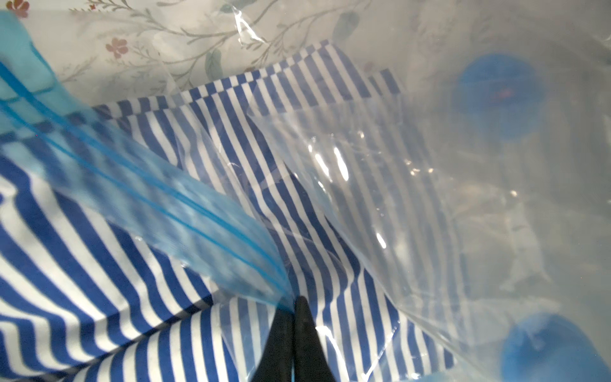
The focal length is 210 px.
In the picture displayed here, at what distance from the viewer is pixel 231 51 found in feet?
0.509

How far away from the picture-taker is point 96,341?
4.13 inches

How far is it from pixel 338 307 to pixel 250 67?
0.526 ft

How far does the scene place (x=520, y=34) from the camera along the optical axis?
162 mm

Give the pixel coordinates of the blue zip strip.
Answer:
[149,197]

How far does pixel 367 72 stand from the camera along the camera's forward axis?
15.5 centimetres

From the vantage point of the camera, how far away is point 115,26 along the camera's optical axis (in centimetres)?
15.5

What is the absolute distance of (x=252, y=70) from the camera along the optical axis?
0.154 meters

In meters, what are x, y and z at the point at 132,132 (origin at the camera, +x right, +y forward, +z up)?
(-0.103, 0.134, 0.033)

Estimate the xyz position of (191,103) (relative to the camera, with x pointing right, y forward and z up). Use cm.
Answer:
(-6.9, 14.1, 5.2)

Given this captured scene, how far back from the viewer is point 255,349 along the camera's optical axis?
0.107 metres

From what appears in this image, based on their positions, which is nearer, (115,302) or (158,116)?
(115,302)

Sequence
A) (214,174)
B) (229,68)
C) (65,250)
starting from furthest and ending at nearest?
(229,68) → (214,174) → (65,250)

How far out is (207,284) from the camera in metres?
0.124

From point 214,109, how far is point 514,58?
0.222m

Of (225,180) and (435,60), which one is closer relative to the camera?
(225,180)

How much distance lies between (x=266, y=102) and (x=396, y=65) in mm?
100
